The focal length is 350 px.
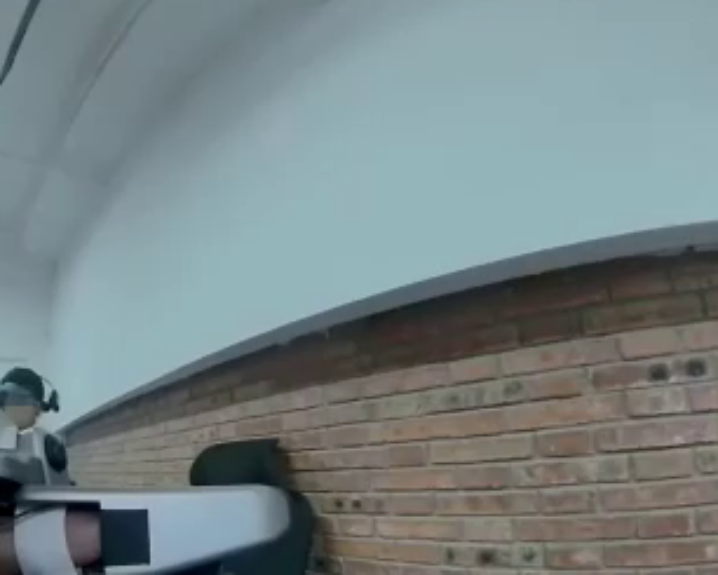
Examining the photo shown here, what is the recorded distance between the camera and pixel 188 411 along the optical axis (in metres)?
1.292

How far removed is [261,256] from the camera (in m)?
0.966

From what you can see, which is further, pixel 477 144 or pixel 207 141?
pixel 207 141

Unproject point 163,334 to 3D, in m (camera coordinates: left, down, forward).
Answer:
(0.690, 0.128, 1.252)

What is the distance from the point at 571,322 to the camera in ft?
1.870

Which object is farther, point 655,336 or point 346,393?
point 346,393

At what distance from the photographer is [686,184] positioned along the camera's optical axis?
0.415 m

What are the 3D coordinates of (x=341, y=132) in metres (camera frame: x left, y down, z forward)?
(0.053, -0.380, 0.919)

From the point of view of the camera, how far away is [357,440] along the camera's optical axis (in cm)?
78.5

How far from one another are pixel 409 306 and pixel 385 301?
0.083 metres

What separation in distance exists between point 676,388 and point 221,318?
108.6cm

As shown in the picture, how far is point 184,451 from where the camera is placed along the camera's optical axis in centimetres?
127.7

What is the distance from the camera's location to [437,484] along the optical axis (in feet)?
2.073

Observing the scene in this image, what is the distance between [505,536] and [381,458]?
325 mm

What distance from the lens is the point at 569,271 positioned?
603mm

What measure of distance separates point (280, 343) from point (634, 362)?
88.5cm

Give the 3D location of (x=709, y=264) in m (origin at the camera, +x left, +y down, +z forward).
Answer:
(-0.590, -0.093, 0.446)

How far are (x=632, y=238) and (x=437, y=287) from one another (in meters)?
0.350

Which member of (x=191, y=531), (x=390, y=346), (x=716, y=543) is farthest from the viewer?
(x=390, y=346)

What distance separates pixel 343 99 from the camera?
96.2cm

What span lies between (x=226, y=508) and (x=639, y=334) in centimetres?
64.8

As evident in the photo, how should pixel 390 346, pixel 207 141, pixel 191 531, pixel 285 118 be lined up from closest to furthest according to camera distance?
1. pixel 191 531
2. pixel 390 346
3. pixel 285 118
4. pixel 207 141
